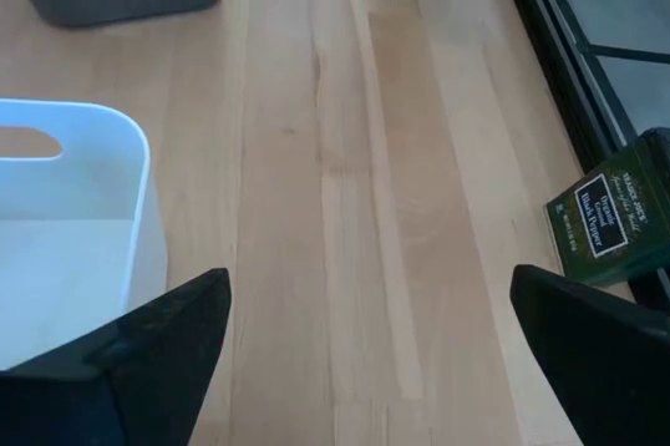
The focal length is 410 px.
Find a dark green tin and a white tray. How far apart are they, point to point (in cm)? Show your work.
Dark green tin: pixel (634, 203), depth ≈ 20.3 cm
White tray: pixel (42, 234), depth ≈ 19.9 cm
Difference in the image plane ≈ 29.6 cm
Depth difference = 20.3 − 19.9 = 0.4 cm
Total distance = √(difference in the image plane² + depth difference²) = √(29.6² + 0.4²) = 29.6 cm
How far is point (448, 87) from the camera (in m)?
0.305
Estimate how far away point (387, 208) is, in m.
0.246
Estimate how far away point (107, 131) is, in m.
0.153
